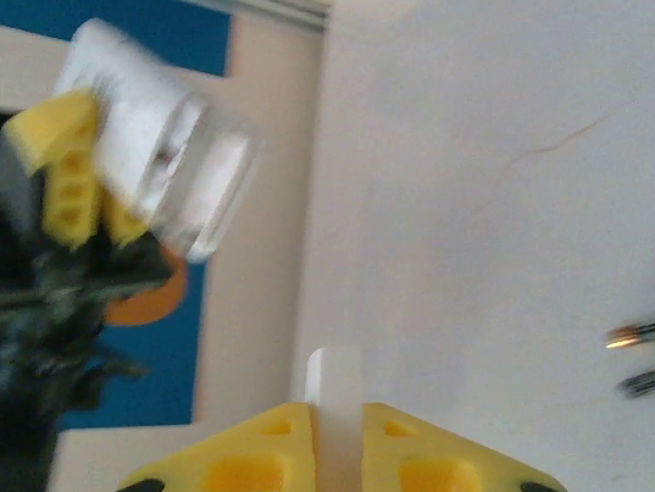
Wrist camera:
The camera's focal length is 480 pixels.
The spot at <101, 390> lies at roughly 0.310 meters from the camera.
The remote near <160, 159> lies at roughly 0.185 meters from the camera.
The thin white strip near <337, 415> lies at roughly 0.083 meters from the camera.
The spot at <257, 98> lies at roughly 0.754 meters from the camera.
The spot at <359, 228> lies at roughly 0.551 meters from the camera.
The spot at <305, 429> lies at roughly 0.078 meters from the camera.
